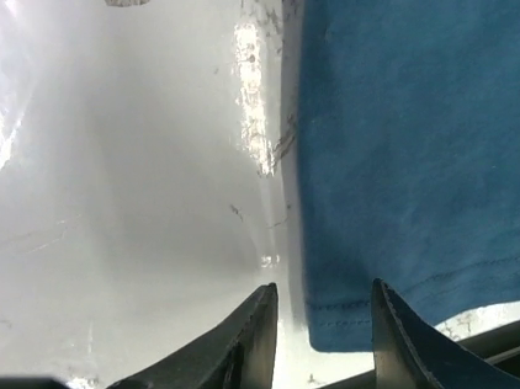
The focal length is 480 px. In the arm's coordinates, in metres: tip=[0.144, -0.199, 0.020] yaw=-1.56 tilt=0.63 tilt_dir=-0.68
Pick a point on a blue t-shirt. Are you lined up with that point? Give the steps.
Blue t-shirt: pixel (508, 99)
Going straight down, the gripper lands at: (312, 285)
Gap right in the image ≈ 0.071 m
Gap up in the image ≈ 0.055 m
Image right, in the arm's axes = (cos(yaw), sin(yaw)) = (cos(-1.56), sin(-1.56)) = (0.011, -1.000)
Image up, in the arm's axes = (-sin(yaw), cos(yaw)) = (1.000, 0.011)
Move = gap right × image right + gap up × image up = 0.071 × (0.011, -1.000) + 0.055 × (1.000, 0.011) = (0.056, -0.070) m
Target = tip + move = (0.144, -0.199) + (0.056, -0.070) = (0.200, -0.269) m
Length of the move = √(0.056² + (-0.070)²) = 0.090 m
Lined up (within 0.02 m)? 0.090 ≥ 0.02, so no
